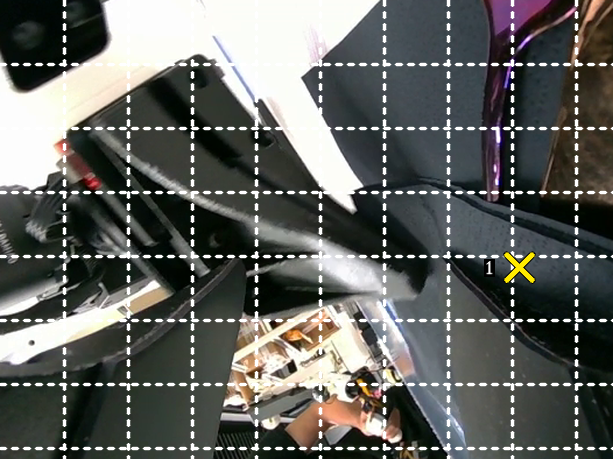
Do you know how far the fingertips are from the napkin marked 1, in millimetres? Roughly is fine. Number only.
64
